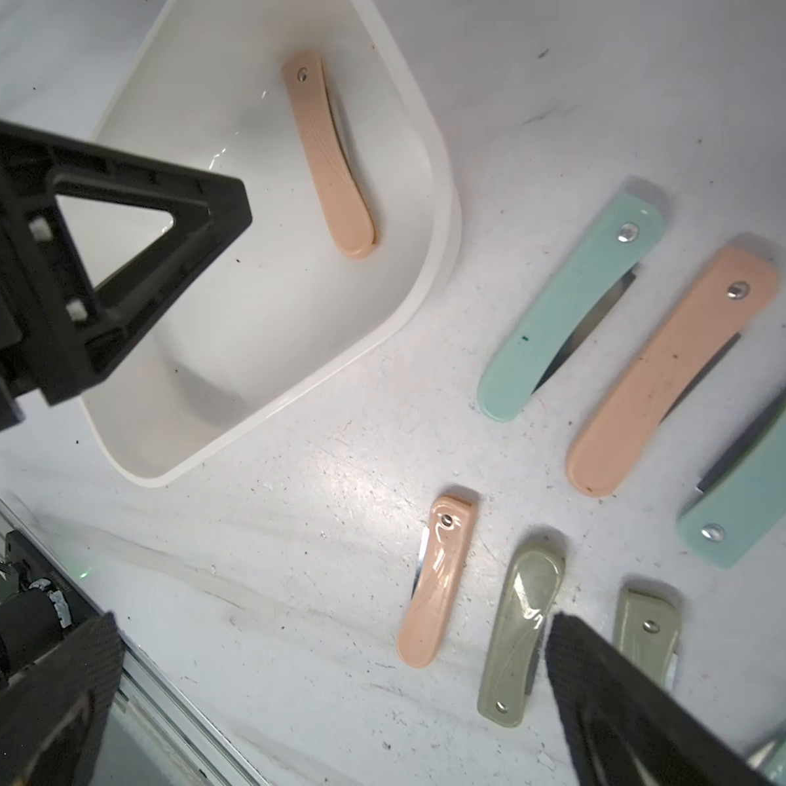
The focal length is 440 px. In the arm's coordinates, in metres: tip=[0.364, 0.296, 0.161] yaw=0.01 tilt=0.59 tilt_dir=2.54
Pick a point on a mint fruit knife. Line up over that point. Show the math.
Mint fruit knife: pixel (589, 285)
Where the gripper would land: (472, 465)
Offset right in the image: about 0.045 m
Offset up in the image: about 0.079 m
Image right, in the arm's axes = (cos(yaw), sin(yaw)) = (cos(0.01), sin(0.01)) = (1.000, 0.010)
Image up, in the arm's axes = (-sin(yaw), cos(yaw)) = (-0.010, 1.000)
Move = offset right * image right + offset up * image up = 0.045 * (1.000, 0.010) + 0.079 * (-0.010, 1.000) = (0.044, 0.079) m
Goal = tip + move = (0.364, 0.296) + (0.044, 0.079) = (0.408, 0.375) m
Length of the move = sqrt(0.044^2 + 0.079^2) = 0.090 m
Already lined up (within 0.02 m)? 0.090 >= 0.02, so no
